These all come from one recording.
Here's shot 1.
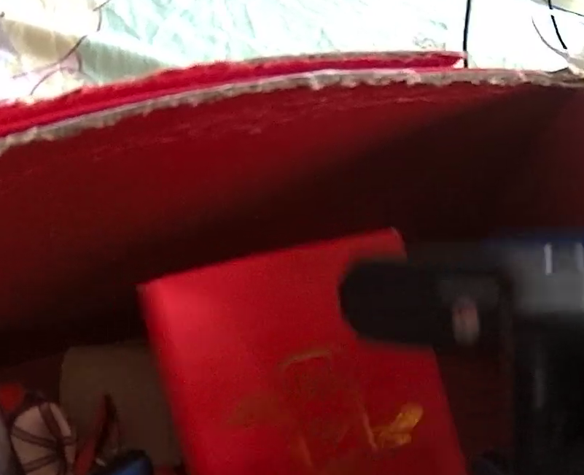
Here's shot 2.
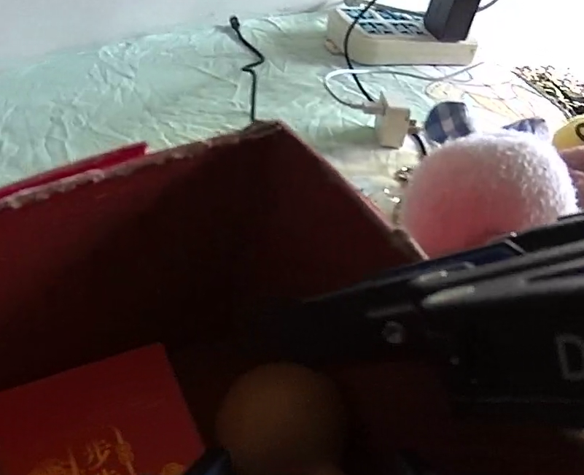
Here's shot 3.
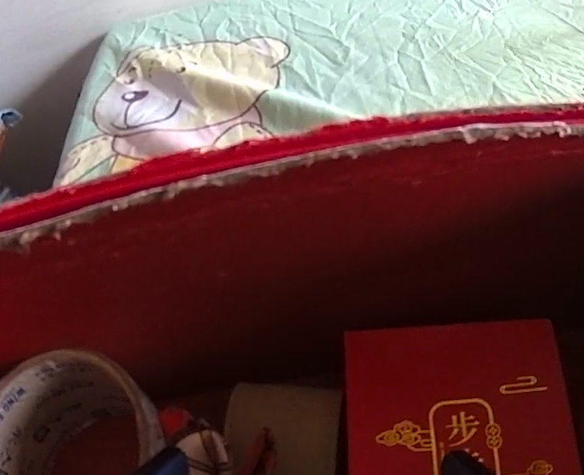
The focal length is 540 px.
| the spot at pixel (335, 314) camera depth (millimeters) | 191 |
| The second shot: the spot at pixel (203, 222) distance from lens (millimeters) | 211 |
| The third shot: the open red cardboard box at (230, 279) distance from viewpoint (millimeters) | 167 |
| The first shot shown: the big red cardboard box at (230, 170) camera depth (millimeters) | 149 |
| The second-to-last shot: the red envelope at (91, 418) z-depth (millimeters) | 191 |
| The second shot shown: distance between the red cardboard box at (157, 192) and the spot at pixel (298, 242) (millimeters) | 59 |
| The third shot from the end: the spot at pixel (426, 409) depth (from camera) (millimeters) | 133 |
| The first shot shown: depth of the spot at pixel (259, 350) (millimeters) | 124 |
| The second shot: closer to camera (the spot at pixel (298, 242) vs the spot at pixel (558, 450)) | spot at pixel (558, 450) |
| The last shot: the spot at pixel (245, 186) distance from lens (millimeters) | 136 |
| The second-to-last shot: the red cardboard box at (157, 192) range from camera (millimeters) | 187 |
